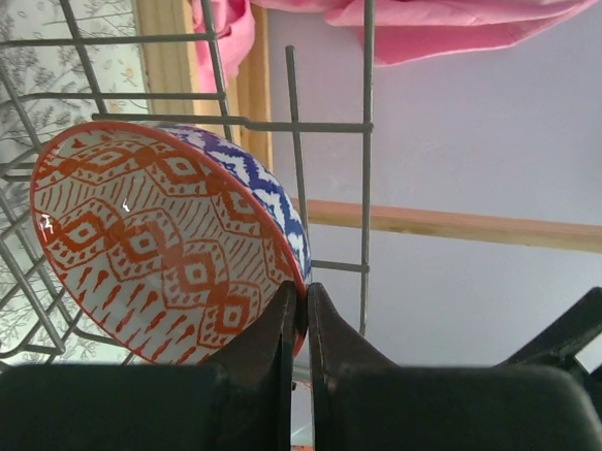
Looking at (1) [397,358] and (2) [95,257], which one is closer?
(2) [95,257]

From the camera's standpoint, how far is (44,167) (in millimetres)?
151

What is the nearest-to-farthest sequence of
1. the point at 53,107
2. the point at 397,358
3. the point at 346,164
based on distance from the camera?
the point at 53,107
the point at 346,164
the point at 397,358

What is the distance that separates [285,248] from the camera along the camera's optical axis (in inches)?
4.98

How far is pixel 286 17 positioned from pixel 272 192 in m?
0.545

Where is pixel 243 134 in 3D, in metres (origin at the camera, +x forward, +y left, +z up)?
(0.642, 0.092, 0.144)

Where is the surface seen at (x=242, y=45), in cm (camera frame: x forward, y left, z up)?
(50.2, 7.3, 22.3)

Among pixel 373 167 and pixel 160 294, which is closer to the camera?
pixel 160 294

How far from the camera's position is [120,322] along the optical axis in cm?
18.0

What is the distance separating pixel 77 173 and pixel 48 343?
0.233 meters

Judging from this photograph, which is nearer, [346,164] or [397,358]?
[346,164]

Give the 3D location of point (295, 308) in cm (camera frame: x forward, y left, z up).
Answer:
(12.0, 0.2, -2.5)

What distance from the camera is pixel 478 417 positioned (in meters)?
0.030

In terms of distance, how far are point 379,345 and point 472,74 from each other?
1.753 feet

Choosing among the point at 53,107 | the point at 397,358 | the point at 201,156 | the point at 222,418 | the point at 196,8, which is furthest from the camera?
the point at 397,358

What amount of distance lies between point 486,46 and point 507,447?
588mm

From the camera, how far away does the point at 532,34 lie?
50.2cm

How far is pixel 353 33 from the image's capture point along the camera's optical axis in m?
0.570

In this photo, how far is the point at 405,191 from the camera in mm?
658

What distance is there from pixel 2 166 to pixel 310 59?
453 mm

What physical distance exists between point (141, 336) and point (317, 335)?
12.0 centimetres

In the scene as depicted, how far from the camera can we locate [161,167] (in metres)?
0.168

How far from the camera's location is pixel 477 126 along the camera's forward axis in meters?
0.582
